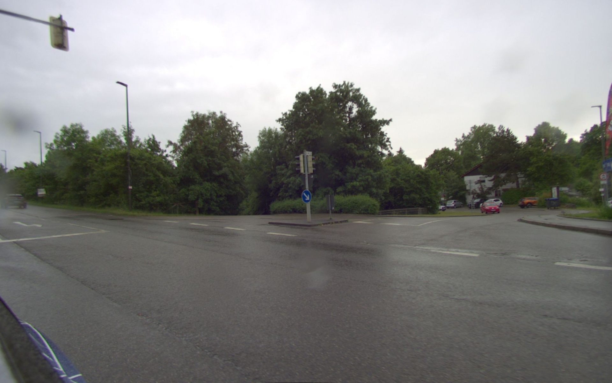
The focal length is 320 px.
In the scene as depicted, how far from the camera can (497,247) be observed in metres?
8.47

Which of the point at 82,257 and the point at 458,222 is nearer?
the point at 82,257

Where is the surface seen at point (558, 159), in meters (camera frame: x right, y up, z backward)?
(41.64, 4.91, -51.50)

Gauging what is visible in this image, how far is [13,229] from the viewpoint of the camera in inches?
579

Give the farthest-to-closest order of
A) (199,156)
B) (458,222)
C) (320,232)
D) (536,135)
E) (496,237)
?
1. (536,135)
2. (199,156)
3. (458,222)
4. (320,232)
5. (496,237)

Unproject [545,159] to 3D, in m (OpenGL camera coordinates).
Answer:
(39.71, 4.83, -51.71)

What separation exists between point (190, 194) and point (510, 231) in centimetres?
2397

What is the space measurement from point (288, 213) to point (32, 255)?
2165 centimetres

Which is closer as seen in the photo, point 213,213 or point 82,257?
point 82,257

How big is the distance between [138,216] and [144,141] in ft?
39.6

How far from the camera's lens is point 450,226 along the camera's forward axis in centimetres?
1387

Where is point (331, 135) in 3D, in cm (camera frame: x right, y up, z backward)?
(285, 511, -3039)

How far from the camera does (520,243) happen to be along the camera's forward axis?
8.95 metres

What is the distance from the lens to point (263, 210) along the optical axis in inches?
1994

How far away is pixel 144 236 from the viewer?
11.8 m

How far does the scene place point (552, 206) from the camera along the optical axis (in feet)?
128

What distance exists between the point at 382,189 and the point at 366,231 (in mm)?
20699

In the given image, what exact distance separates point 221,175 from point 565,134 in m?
56.6

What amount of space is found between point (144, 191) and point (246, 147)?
1831cm

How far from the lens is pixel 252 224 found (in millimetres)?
15649

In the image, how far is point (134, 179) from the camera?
85.3ft

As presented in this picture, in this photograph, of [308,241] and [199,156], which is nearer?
[308,241]

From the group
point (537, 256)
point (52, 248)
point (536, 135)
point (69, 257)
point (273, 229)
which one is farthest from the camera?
point (536, 135)
